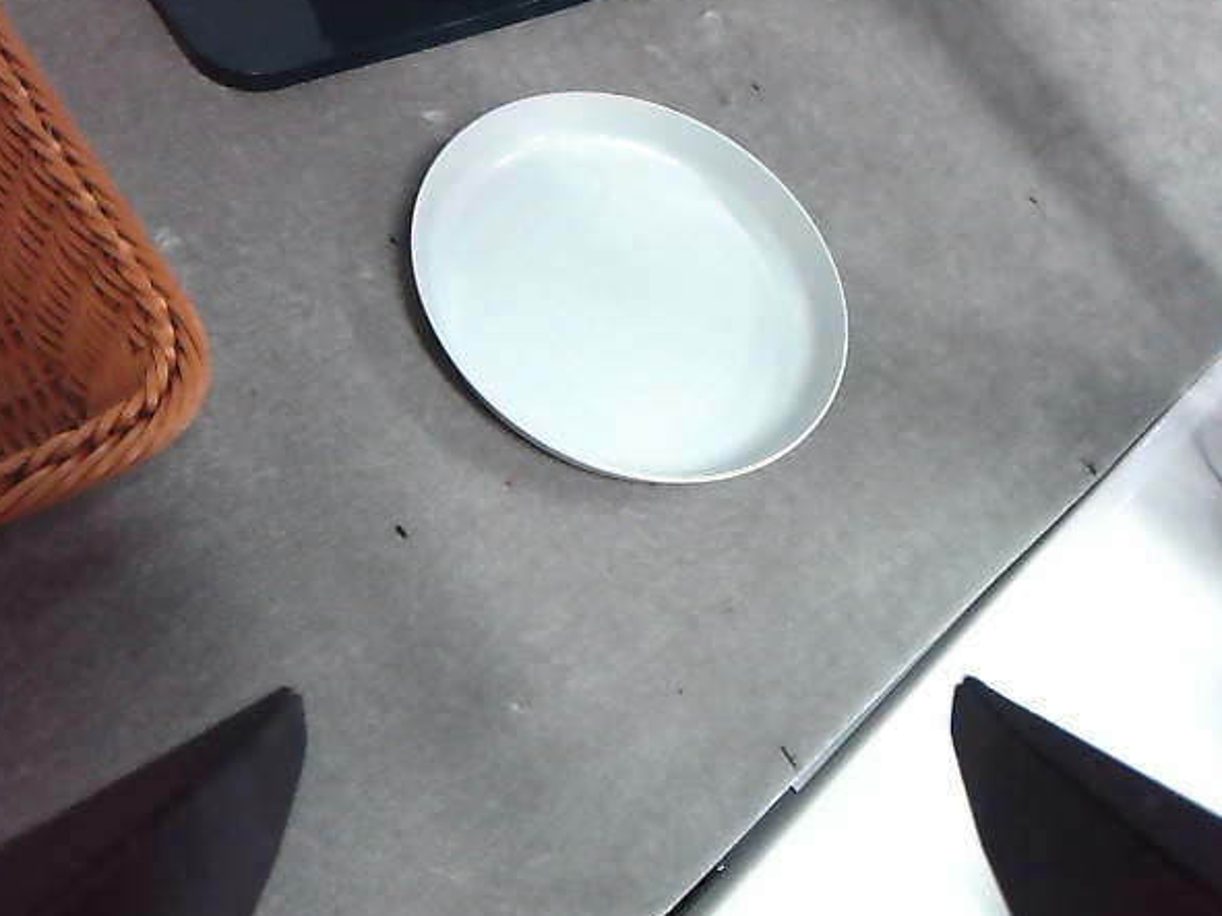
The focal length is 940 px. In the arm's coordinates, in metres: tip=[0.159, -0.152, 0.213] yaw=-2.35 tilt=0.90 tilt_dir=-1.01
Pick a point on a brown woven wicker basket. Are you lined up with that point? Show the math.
Brown woven wicker basket: at (81, 346)
Spot straight below the gripper: (458, 883)
Gap right in the image ≈ -0.131 m
Gap up in the image ≈ 0.142 m
Image right, in the arm's axes = (cos(yaw), sin(yaw)) = (cos(-2.35), sin(-2.35)) = (-0.703, -0.711)
Image up, in the arm's axes = (-sin(yaw), cos(yaw)) = (0.711, -0.703)
Move = gap right * image right + gap up * image up = -0.131 * (-0.703, -0.711) + 0.142 * (0.711, -0.703) = (0.193, -0.007) m
Target = tip + move = (0.159, -0.152) + (0.193, -0.007) = (0.352, -0.159) m
Distance to move = sqrt(0.193^2 + (-0.007)^2) = 0.193 m
Lined up (within 0.02 m)? 0.193 >= 0.02, so no
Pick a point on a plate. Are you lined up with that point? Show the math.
Plate: at (627, 284)
Spot straight below the gripper: (458, 883)
Gap right in the image ≈ 0.047 m
Gap up in the image ≈ 0.234 m
Image right, in the arm's axes = (cos(yaw), sin(yaw)) = (cos(-2.35), sin(-2.35)) = (-0.703, -0.711)
Image up, in the arm's axes = (-sin(yaw), cos(yaw)) = (0.711, -0.703)
Move = gap right * image right + gap up * image up = 0.047 * (-0.703, -0.711) + 0.234 * (0.711, -0.703) = (0.133, -0.198) m
Target = tip + move = (0.159, -0.152) + (0.133, -0.198) = (0.292, -0.350) m
Distance to move = sqrt(0.133^2 + (-0.198)^2) = 0.239 m
Lined up (within 0.02 m)? 0.239 >= 0.02, so no
